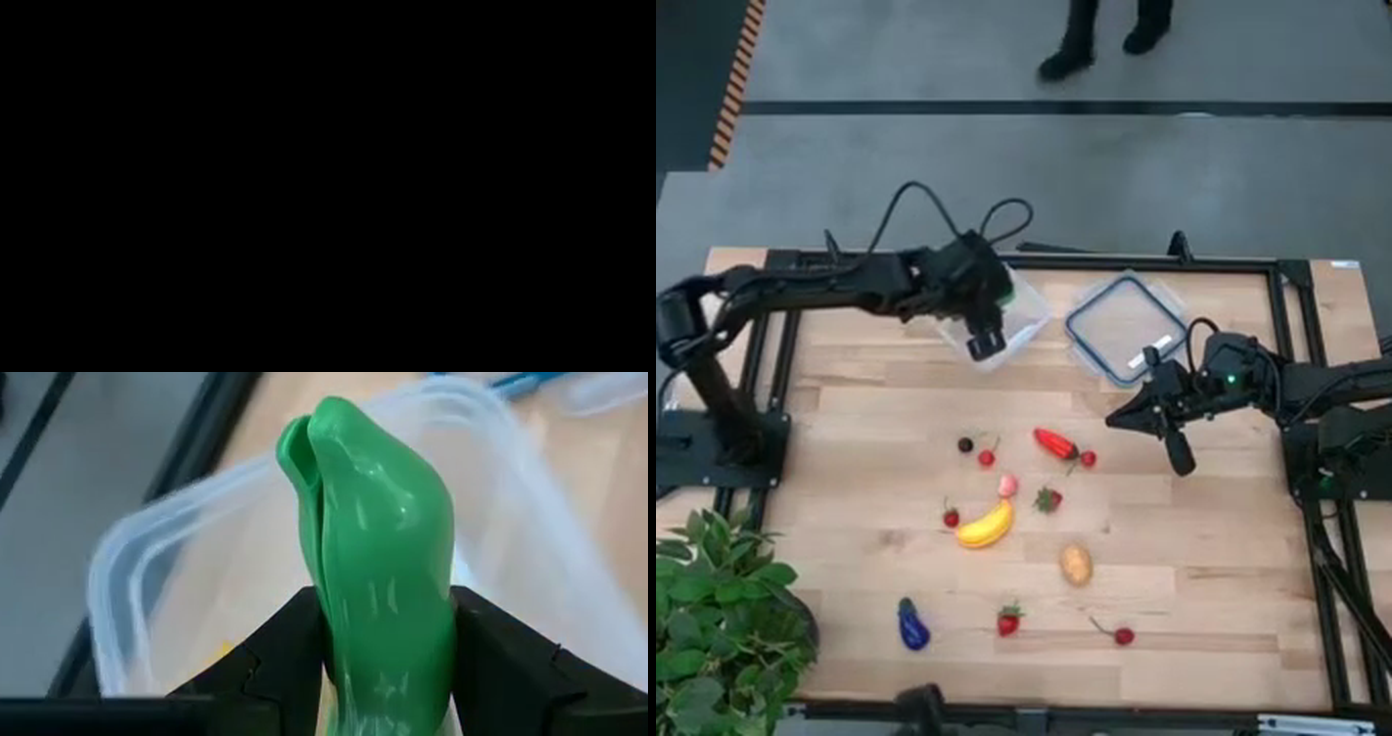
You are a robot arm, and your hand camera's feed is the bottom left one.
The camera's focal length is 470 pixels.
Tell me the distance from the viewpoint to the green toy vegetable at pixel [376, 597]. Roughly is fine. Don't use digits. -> eight centimetres
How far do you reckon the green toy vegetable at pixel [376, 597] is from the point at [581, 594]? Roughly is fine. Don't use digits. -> fifteen centimetres
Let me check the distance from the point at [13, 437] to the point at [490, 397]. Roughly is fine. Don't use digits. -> one hundred sixty-five centimetres
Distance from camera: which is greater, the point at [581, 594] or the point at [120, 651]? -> the point at [120, 651]
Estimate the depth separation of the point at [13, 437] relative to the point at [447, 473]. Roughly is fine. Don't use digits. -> one hundred twenty-five centimetres
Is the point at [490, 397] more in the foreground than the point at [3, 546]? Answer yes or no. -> yes
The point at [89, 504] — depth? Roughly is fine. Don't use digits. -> one hundred thirty-three centimetres
